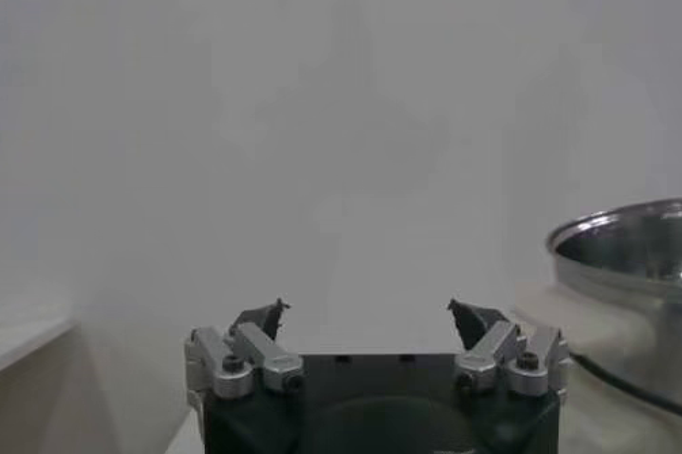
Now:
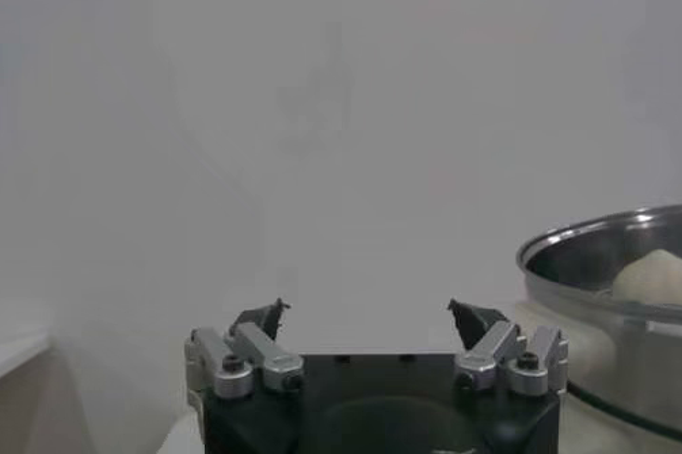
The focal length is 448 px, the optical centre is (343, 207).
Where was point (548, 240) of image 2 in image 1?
[578, 227]
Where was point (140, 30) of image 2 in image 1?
[165, 14]
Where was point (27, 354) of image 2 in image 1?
[52, 333]
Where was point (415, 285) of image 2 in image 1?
[436, 274]
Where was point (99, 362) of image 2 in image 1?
[121, 344]
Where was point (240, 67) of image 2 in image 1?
[263, 51]
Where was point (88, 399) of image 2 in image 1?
[110, 379]
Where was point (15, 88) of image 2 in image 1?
[43, 72]
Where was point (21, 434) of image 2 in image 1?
[45, 411]
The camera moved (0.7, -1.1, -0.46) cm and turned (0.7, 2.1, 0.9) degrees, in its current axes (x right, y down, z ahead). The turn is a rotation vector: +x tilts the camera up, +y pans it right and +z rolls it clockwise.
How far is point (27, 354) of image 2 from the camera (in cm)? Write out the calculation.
Same point in image 1: (52, 333)
Lens distortion: small
Corrected for the turn = (52, 333) rotated by (-0.7, -2.1, -0.9) degrees = (29, 347)
Disparity in y = 347 − 354 = -7 px, too small to triangulate
Estimated depth ≈ 62.1 cm
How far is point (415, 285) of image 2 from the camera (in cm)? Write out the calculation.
Same point in image 1: (436, 274)
Lens distortion: small
Corrected for the turn = (436, 274) rotated by (-0.7, -2.1, -0.9) degrees = (420, 278)
Disparity in y = 278 − 285 = -7 px, too small to triangulate
Estimated depth ≈ 68.0 cm
